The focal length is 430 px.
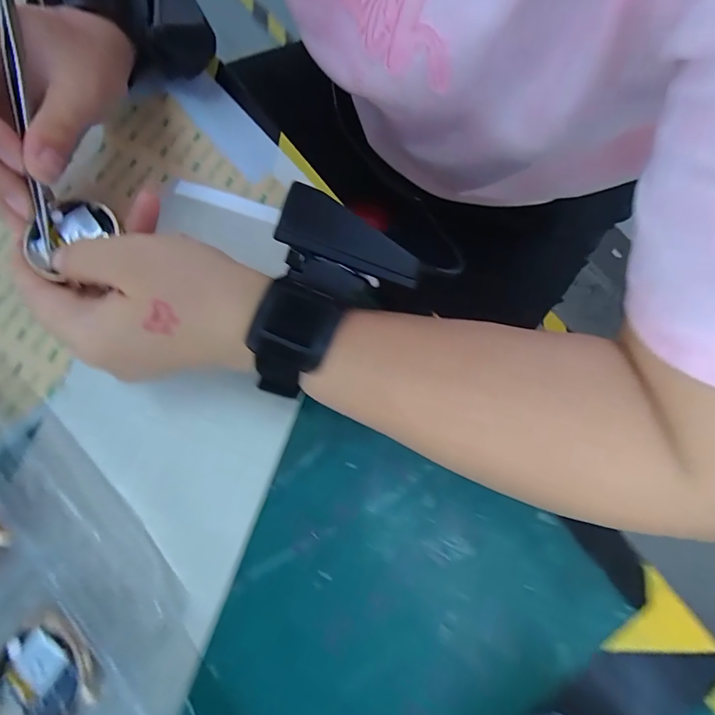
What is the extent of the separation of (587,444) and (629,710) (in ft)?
0.417

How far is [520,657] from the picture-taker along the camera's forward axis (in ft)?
0.691

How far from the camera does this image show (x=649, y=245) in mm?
162

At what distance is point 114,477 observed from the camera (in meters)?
0.227

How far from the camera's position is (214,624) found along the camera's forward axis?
0.215 metres

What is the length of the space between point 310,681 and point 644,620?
158 mm

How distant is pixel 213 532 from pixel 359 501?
0.247 ft

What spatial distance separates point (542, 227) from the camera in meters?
0.403

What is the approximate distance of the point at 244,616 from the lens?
0.217 m

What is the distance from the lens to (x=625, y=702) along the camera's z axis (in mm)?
204

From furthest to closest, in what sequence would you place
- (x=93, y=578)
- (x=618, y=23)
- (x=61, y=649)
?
1. (x=93, y=578)
2. (x=61, y=649)
3. (x=618, y=23)

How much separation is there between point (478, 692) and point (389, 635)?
4.5 cm

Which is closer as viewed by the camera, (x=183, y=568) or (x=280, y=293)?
(x=280, y=293)

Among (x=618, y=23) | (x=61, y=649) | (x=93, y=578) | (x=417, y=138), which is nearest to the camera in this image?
(x=618, y=23)

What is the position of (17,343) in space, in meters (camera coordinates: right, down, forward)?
(-0.201, -0.009, 0.247)

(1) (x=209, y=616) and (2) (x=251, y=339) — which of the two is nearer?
(2) (x=251, y=339)

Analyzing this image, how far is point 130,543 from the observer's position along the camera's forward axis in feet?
0.717

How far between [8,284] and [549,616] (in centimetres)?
35.0

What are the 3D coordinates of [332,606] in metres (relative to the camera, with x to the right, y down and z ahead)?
(-0.013, 0.120, 0.217)

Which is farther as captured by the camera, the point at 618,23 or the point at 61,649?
the point at 61,649

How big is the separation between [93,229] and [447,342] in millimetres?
182

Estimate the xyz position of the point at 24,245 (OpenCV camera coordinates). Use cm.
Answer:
(-16.0, -5.4, 19.9)

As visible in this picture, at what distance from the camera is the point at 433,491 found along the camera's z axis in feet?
0.742
